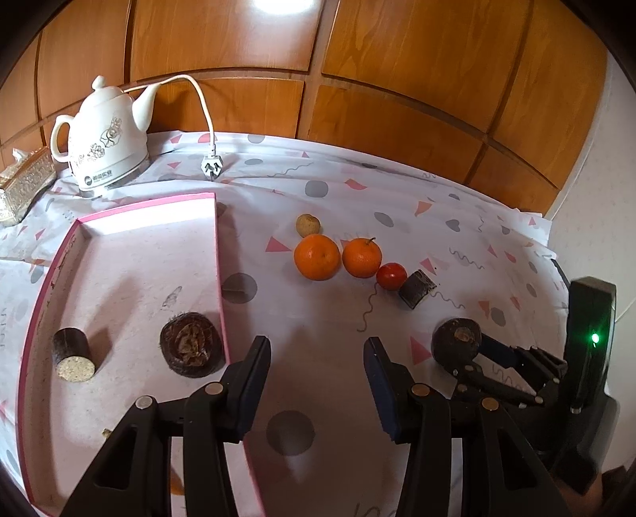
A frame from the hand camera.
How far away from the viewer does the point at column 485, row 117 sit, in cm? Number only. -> 33.3
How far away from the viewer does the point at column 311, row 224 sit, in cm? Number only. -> 24.9
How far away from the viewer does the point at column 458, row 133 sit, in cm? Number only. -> 37.4
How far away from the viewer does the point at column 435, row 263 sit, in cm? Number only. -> 28.7
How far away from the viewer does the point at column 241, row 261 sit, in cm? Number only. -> 21.7
